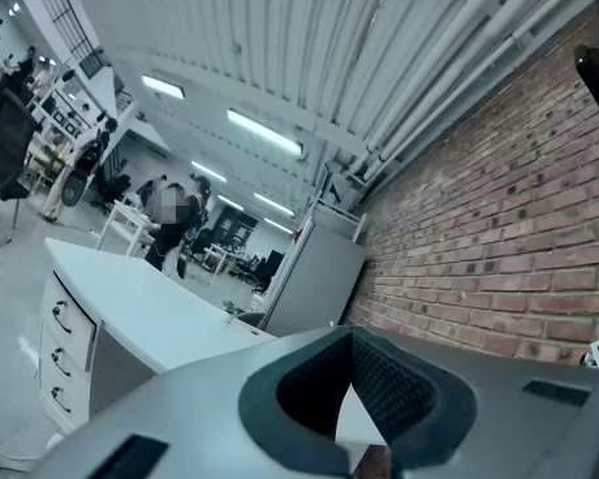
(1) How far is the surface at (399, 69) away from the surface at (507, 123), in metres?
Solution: Roughly 1.218 m in a straight line.
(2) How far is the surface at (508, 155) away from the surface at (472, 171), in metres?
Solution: Roughly 0.225 m in a straight line.
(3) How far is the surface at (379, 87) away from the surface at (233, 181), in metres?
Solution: Roughly 4.467 m in a straight line.
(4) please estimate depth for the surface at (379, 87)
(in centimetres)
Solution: Somewhere near 154.4 cm.
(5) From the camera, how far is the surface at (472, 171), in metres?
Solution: Roughly 0.714 m.
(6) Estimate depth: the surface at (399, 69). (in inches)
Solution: Estimated at 49.2 in.
